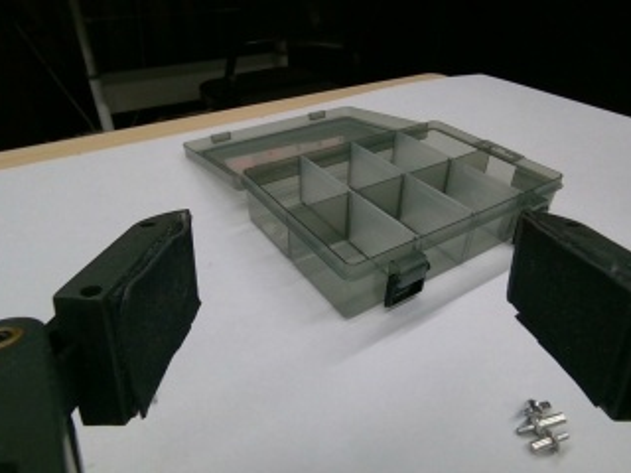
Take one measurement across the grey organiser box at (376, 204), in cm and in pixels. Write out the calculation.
Actual span ~ 21.9 cm
Edge pixels: (260, 230), (543, 167)
Apparent span = sqrt((543 - 260)**2 + (230 - 167)**2) = 290 px
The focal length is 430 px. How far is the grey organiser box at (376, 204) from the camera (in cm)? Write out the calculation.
Depth = focal length * actual span / apparent span = 430 * 21.9 / 290 = 32.5 cm
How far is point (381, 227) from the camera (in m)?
0.27
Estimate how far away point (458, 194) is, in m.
0.33
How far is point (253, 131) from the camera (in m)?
0.46
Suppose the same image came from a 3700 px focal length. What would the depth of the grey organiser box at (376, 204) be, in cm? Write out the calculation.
Depth = focal length * actual span / apparent span = 3700 * 21.9 / 290 = 279.4 cm
